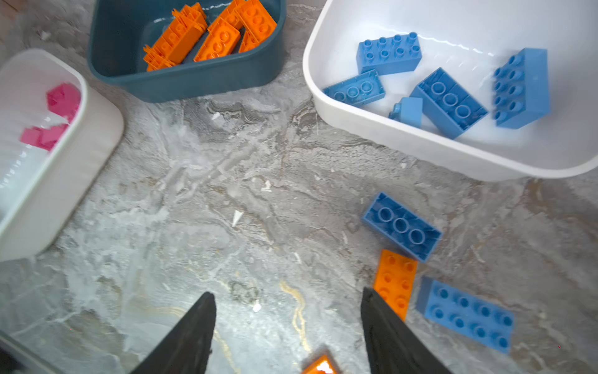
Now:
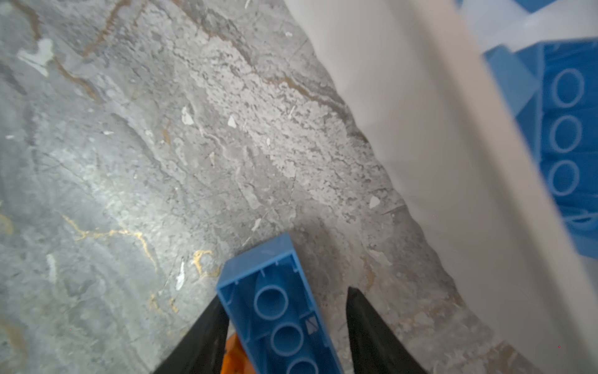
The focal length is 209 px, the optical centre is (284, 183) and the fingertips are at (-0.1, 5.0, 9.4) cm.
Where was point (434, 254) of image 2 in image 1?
[447, 169]
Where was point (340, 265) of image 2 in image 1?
[406, 198]
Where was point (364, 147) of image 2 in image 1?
[385, 148]
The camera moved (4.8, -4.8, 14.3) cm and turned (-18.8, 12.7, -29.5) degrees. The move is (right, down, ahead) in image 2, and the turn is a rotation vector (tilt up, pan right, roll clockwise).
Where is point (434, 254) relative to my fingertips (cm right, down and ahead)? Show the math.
Same point in image 1: (447, 169)
Lens distortion: small, but non-square pixels can throw off triangulation
Estimated depth ≈ 11.0 cm
Right of the camera ≈ 7.9 cm
Down from the camera ≈ 3.5 cm
Offset = (right, down, depth) - fingertips = (7.9, 3.5, 11.0) - (-0.1, 5.0, 9.4) = (8.0, -1.5, 1.6) cm
If I closed now, would that point be between the fingertips? no
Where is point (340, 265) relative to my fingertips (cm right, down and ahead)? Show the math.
Same point in image 1: (406, 198)
Lens distortion: small
Corrected for the turn = (406, 198) rotated by (18.8, -12.7, 29.5) degrees = (347, 175)
Disparity in y = 175 - 265 = -90 px
Pixels from centre = 175 - 183 = -8 px
Depth = (focal length · move down - pixels from centre · move ahead) / disparity = (209 · (-4.8) - (-8) · 14.3) / (-90) = (-1003.2 - (-114.4)) / (-90) = -888.8 / (-90) = 9.9 cm
Right of the camera ≈ 2.6 cm
Down from the camera ≈ 3.6 cm
Offset = (right, down, depth) - fingertips = (2.6, 3.6, 9.9) - (-0.1, 5.0, 9.4) = (2.7, -1.4, 0.5) cm
If I closed now, would that point be between the fingertips? maybe
